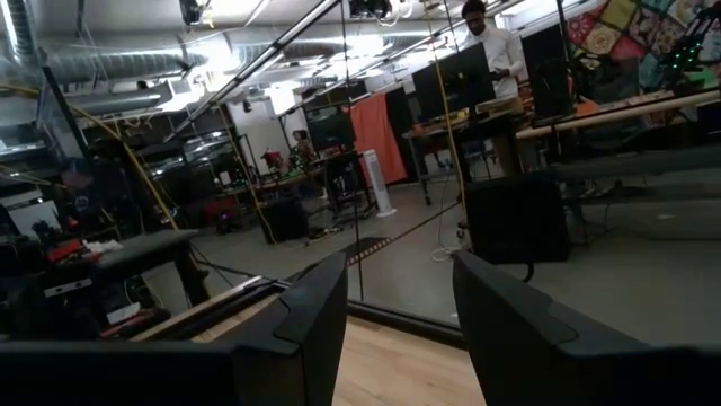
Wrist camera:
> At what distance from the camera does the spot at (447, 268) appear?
2.642m
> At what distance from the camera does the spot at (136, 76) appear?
4.171m
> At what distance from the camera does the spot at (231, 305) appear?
0.772m
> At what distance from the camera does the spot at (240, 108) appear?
5.244m
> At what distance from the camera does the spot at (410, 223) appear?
3.870m
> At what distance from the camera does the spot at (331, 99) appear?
5.494m
